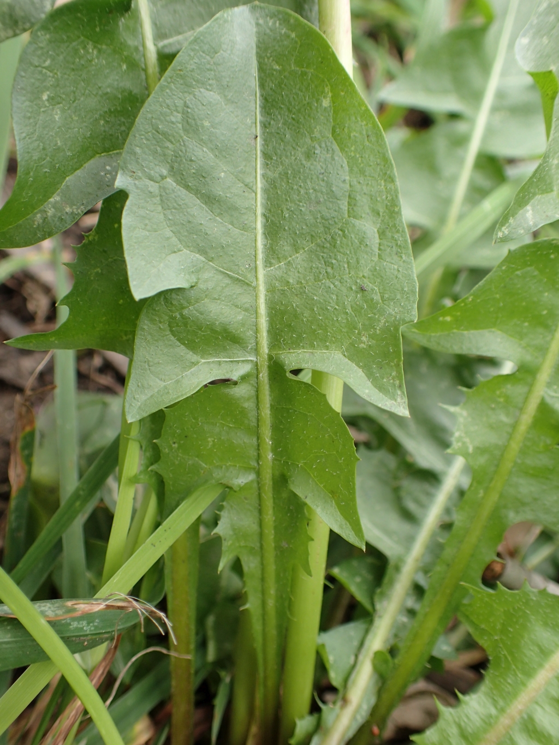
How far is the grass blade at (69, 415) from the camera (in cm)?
19.9
